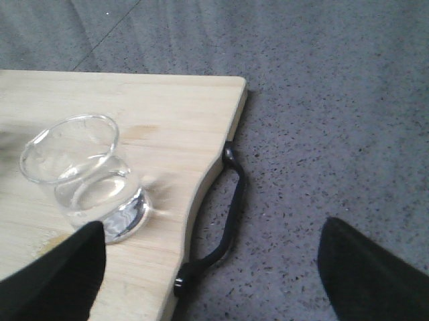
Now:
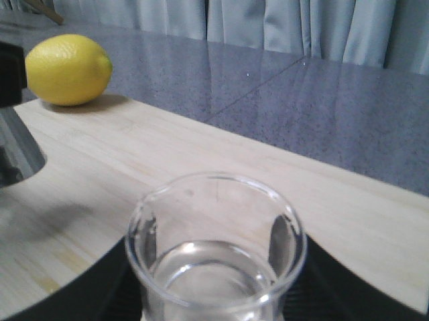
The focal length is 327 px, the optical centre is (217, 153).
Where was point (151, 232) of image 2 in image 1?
moved
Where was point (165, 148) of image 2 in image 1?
[38, 102]
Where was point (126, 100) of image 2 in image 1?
out of view
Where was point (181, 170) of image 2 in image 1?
[56, 114]
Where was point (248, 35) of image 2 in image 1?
out of view
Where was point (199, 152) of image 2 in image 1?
[68, 96]
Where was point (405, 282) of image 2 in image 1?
[212, 134]
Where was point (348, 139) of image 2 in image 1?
[194, 49]
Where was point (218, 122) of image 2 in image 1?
[86, 66]
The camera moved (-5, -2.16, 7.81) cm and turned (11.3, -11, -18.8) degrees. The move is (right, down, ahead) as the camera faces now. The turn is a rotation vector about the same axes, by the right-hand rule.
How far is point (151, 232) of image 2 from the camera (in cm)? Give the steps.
In image 1: it moved, so can't triangulate
Depth by eye: about 10.4 cm
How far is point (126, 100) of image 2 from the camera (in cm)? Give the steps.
In image 1: out of view, so can't triangulate
Depth by eye: about 34.7 cm
